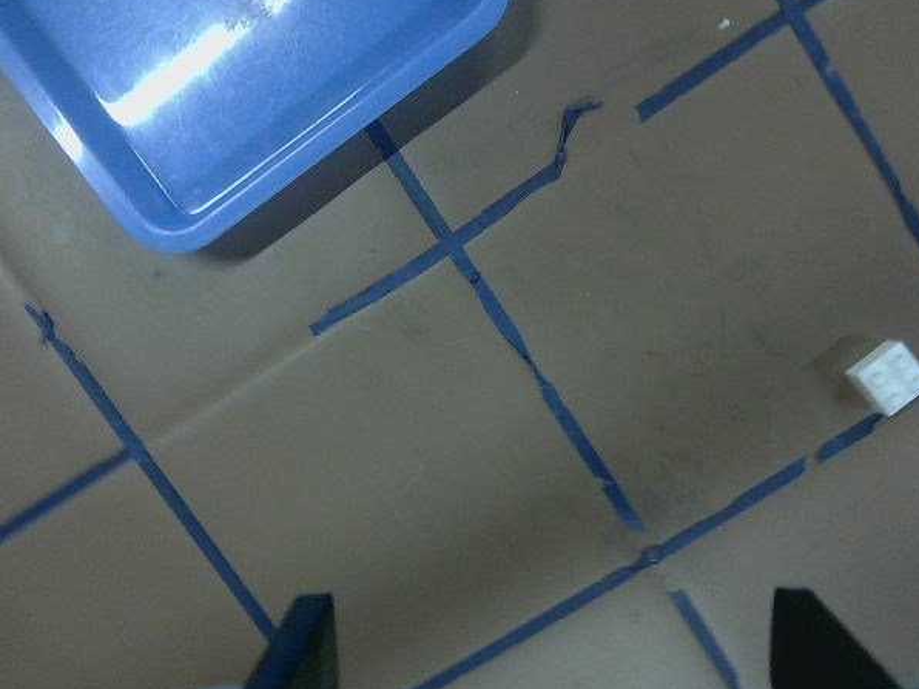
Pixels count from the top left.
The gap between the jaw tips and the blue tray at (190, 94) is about 39.1 cm.
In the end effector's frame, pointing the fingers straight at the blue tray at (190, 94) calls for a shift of 19.6 cm to the left and 18.5 cm up.
